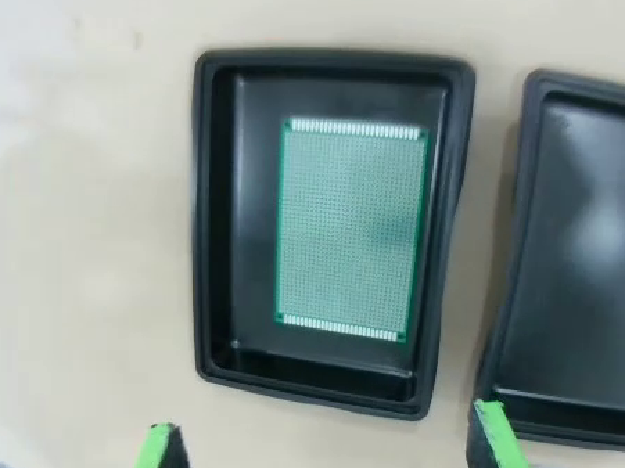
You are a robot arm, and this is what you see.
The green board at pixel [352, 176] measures 7.9 cm across.
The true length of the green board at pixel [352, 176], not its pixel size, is 11.9 cm.
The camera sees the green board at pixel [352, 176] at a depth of 26.2 cm.
